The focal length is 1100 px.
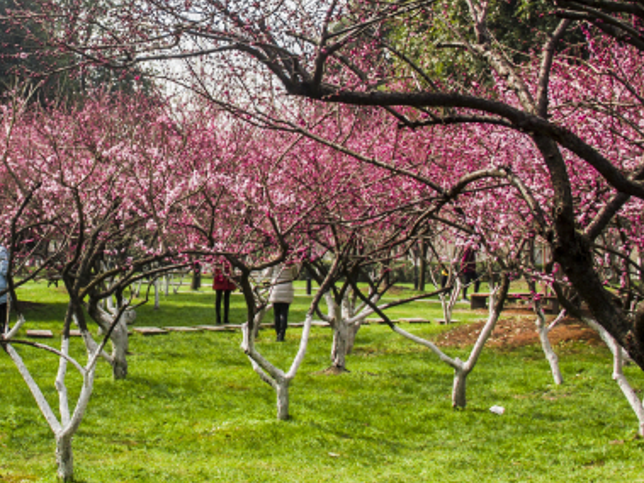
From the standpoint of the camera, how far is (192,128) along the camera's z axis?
1576cm

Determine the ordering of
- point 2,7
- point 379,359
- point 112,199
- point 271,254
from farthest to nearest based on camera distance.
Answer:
1. point 2,7
2. point 379,359
3. point 271,254
4. point 112,199

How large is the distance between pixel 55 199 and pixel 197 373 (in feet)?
12.0

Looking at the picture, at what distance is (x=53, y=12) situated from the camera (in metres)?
4.93

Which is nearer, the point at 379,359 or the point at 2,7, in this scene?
the point at 379,359

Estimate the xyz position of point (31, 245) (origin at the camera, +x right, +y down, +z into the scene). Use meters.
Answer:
(-4.31, 0.08, 16.02)

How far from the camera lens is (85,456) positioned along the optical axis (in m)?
11.6

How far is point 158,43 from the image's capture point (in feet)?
15.5

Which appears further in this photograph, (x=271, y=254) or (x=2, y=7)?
(x=2, y=7)

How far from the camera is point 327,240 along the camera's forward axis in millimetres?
14645

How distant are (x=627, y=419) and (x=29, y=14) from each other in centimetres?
1097

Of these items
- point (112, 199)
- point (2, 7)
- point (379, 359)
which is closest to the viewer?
point (112, 199)

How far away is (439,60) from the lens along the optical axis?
15.8 meters

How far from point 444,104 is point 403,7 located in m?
0.50

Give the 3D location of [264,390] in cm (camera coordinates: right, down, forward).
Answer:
(-82, 203, 1540)

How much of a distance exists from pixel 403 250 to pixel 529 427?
303cm

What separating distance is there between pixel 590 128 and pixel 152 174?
192 inches

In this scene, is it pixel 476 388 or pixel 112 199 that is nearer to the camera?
pixel 112 199

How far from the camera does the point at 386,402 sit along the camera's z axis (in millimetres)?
15100

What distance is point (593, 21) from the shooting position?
16.8 ft

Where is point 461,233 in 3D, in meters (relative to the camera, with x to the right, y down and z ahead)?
(1.37, -0.09, 11.67)

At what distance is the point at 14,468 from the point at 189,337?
8993 millimetres

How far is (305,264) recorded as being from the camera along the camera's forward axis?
49.9ft
